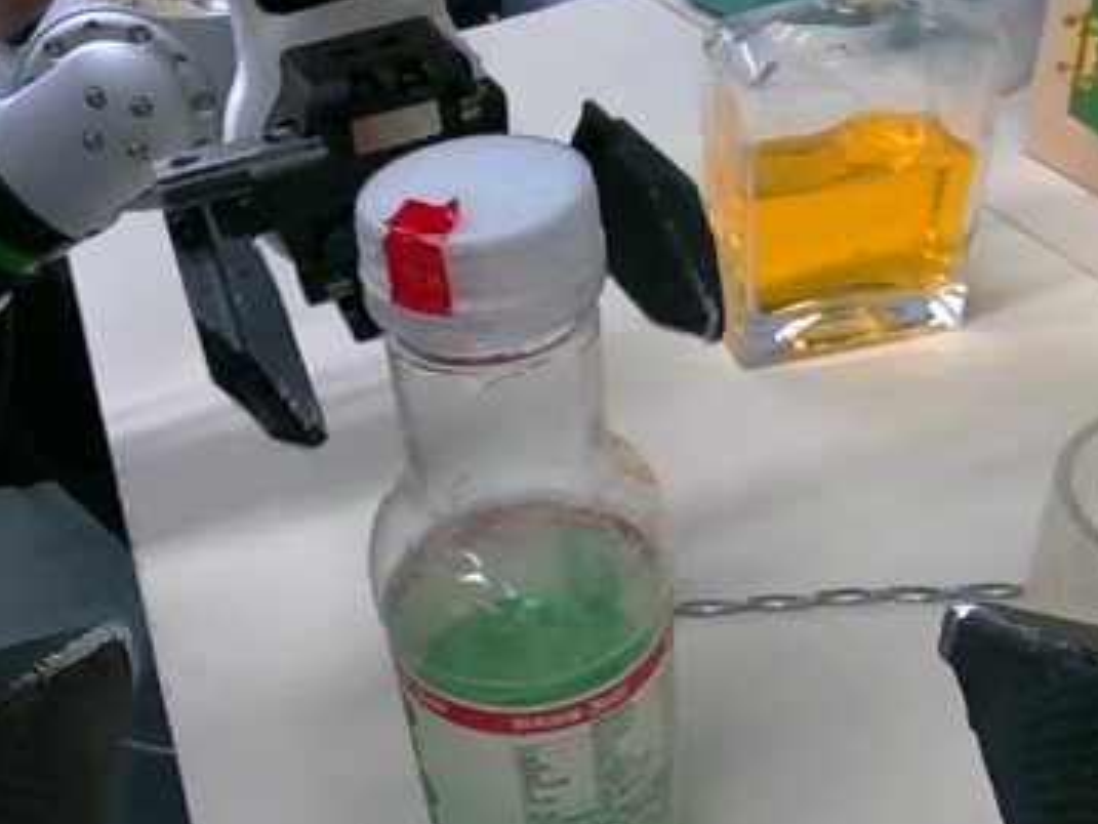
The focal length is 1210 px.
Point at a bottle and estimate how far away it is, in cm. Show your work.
Location: (521, 564)
Edge pixels: (374, 578), (660, 535)
Size in pixels = sqrt((660 - 374)^2 + (578 - 535)^2) = 289 px
Actual size: about 5.6 cm
Depth = focal length * actual size / size in pixels = 1210 * 5.6 / 289 = 23.4 cm
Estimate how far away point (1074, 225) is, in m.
0.505
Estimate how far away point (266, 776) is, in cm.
35.6
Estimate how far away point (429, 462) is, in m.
0.219
